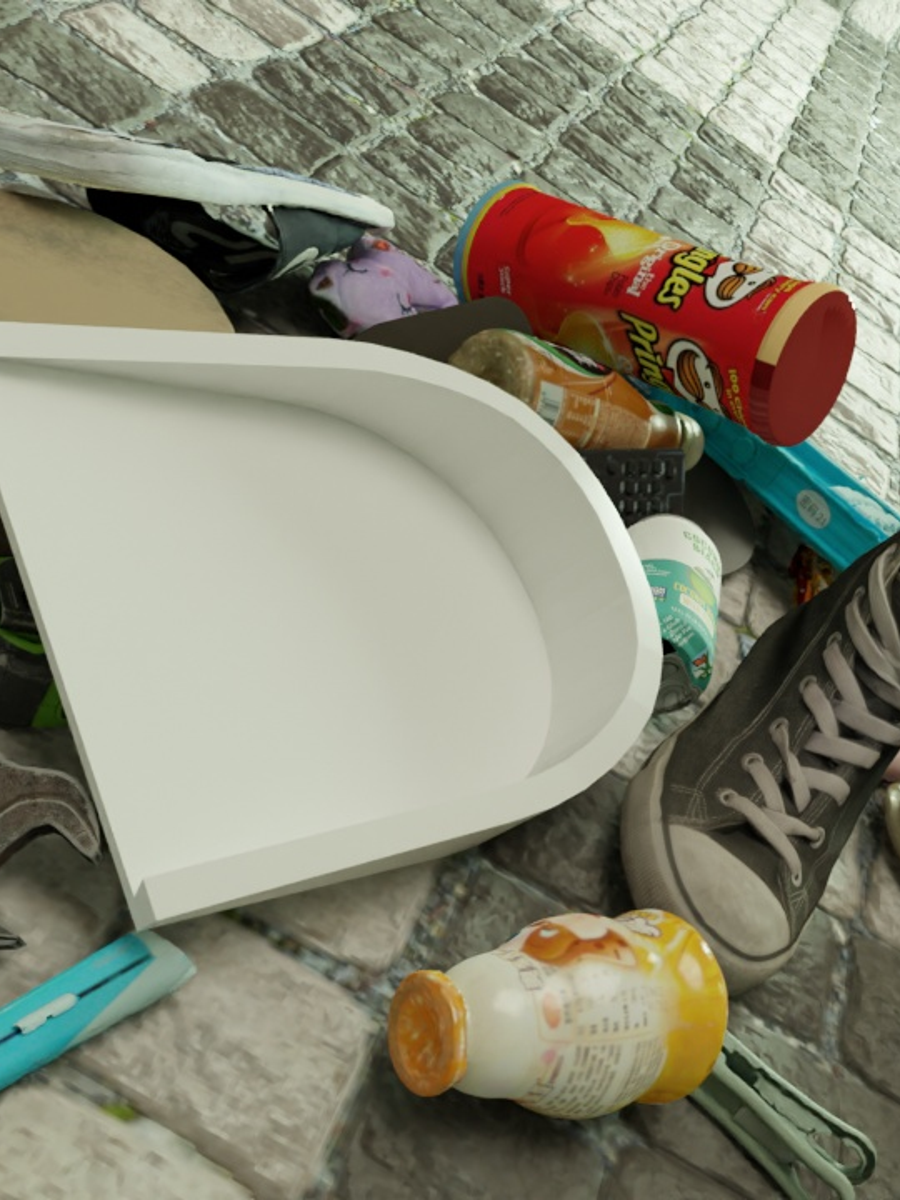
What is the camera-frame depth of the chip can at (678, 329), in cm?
82.7
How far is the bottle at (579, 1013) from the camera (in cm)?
47.8
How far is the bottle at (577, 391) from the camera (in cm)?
77.1
